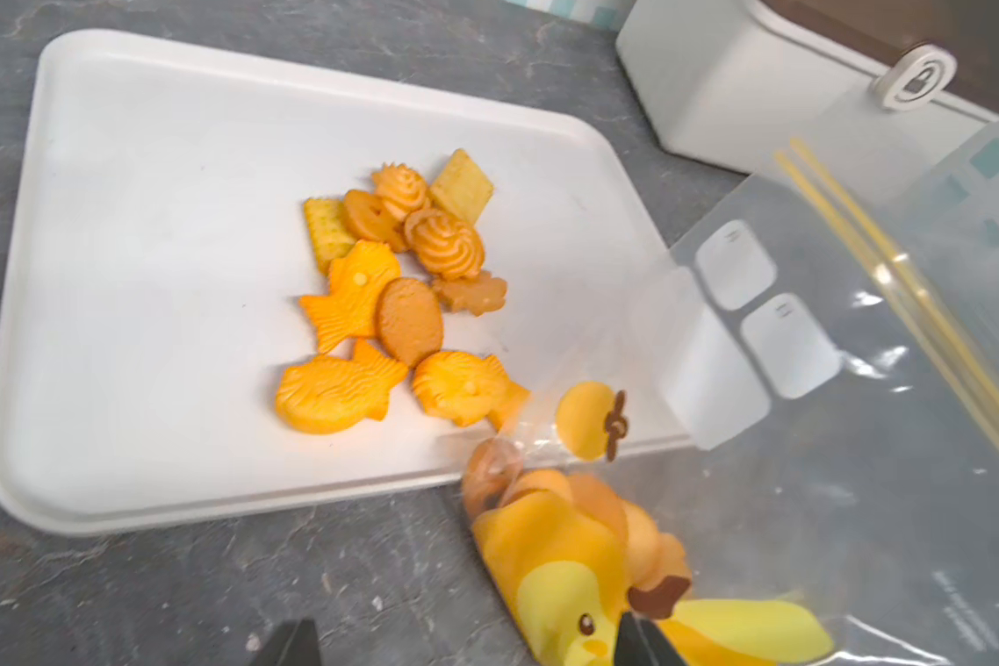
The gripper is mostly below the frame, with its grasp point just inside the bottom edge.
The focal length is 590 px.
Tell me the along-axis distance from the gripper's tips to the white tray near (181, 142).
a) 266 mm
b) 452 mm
a)
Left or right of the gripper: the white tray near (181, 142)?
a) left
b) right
a)
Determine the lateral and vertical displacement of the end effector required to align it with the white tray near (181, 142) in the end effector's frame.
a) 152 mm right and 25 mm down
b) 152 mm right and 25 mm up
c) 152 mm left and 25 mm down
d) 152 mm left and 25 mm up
d)
